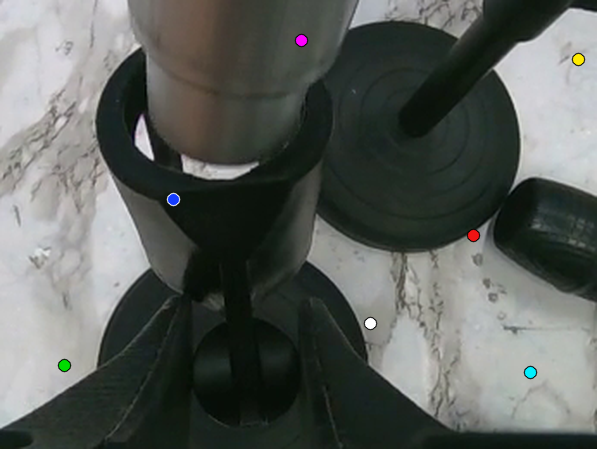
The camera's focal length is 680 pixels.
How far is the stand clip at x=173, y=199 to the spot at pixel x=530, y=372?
0.25 meters or so.
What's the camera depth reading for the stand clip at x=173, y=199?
The camera is 0.12 meters from the stand clip at x=173, y=199.
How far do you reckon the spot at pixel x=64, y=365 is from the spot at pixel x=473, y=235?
Approximately 0.19 meters.
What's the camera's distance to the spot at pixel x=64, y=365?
Maybe 0.28 meters.
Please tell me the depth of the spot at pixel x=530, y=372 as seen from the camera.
The spot at pixel x=530, y=372 sits about 0.31 meters away.
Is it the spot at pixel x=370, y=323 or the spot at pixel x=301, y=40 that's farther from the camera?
The spot at pixel x=370, y=323 is more distant.
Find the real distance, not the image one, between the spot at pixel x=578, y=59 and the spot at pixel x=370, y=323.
Best guess: 0.18 meters.
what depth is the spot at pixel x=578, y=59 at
Estimated at 0.36 meters.
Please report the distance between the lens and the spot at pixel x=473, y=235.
The depth is 0.32 meters.
